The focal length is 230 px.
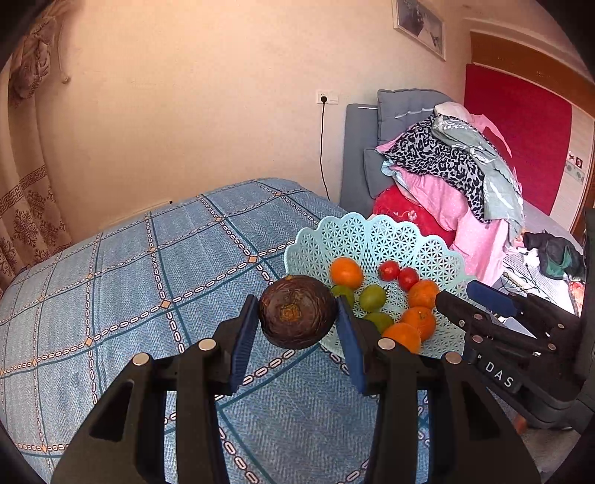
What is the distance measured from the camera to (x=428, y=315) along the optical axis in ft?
0.608

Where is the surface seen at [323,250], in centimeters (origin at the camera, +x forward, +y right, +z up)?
(27.4, 3.4, -0.7)

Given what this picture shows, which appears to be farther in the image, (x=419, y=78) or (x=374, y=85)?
(x=419, y=78)

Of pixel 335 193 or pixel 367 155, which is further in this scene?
pixel 335 193

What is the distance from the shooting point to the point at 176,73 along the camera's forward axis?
2.270ft

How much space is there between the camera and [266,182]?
509 mm

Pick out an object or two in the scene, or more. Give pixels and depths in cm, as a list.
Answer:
- dark brown round fruit (296, 310): 10.8 cm

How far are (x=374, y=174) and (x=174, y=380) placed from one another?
4.882 feet

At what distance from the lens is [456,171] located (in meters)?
0.910

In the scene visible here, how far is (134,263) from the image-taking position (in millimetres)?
292

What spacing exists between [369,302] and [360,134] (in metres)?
1.408

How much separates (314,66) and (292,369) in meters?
1.410

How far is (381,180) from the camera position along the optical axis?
53.25 inches

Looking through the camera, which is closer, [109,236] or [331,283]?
[331,283]

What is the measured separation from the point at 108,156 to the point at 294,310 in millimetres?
1098

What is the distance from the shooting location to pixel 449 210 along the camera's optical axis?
3.223 ft

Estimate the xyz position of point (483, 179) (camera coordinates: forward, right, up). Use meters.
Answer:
(0.778, 0.897, 0.309)

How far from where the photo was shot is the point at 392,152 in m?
1.245
